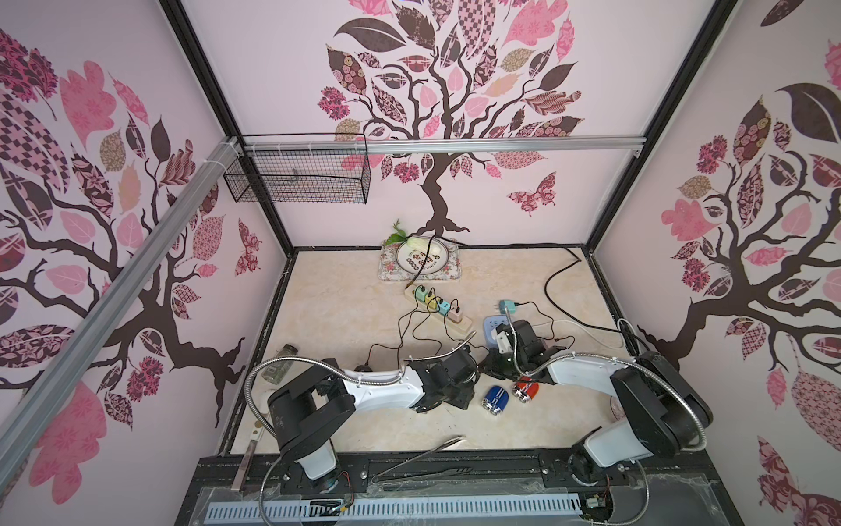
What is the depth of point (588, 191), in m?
1.14
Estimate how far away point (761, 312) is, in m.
0.65
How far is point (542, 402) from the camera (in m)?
0.86
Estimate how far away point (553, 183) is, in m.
1.10
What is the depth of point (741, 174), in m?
0.68
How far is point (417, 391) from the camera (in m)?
0.58
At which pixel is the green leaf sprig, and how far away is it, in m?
(400, 236), 1.206 m
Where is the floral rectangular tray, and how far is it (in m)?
(389, 268), 1.159 m
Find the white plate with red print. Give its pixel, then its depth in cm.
(411, 259), 118.2 cm
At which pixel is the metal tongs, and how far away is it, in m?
(382, 475), 0.740 m
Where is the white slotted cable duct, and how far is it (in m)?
(323, 510), 0.736 m
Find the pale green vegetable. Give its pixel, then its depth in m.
(415, 242), 1.187 m
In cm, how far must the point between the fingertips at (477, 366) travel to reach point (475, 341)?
9.1
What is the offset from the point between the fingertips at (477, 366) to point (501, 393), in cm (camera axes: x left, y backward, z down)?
-5.4, 6.7, 5.4
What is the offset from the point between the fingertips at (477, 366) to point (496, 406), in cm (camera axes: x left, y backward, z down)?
-3.8, 8.6, 7.9
